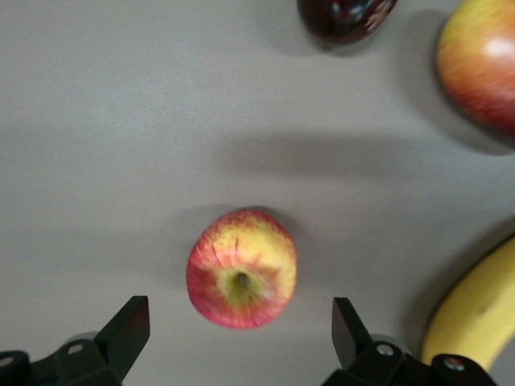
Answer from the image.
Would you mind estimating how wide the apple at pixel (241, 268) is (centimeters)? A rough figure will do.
7 cm
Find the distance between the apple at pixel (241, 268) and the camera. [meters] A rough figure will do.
0.18 m
